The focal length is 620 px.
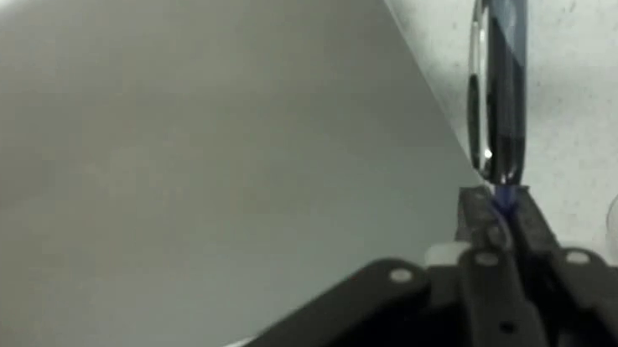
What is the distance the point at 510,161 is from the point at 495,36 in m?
0.032

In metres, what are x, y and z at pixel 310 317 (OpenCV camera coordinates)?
(0.001, 0.025, 0.109)

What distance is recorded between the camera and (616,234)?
33.2 centimetres

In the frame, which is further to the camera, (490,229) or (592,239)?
(592,239)

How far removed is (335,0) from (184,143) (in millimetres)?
89

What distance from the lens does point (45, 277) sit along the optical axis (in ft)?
1.042

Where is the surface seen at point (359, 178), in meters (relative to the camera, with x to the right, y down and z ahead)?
(0.023, 0.002, 0.279)

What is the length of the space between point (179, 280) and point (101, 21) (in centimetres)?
15.5

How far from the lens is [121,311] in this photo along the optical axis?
13.57 inches

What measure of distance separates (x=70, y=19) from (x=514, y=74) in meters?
0.150

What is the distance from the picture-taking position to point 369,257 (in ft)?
1.066

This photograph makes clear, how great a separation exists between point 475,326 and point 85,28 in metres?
0.173

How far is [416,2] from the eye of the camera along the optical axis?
234mm

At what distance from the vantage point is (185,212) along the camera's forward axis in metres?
0.289

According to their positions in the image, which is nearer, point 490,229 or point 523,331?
point 523,331

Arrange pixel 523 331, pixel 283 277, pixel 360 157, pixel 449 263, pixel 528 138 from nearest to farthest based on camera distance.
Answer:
pixel 523 331, pixel 449 263, pixel 360 157, pixel 528 138, pixel 283 277

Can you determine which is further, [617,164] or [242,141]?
[617,164]

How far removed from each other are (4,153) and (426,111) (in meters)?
0.168

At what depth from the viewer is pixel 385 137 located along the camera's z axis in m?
0.261

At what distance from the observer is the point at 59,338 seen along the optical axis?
36.0 cm

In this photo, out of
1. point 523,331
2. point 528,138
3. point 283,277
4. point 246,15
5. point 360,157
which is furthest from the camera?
point 283,277

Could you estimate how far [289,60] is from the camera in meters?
0.229

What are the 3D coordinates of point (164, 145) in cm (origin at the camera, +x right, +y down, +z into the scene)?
(-5.7, -1.2, 25.7)
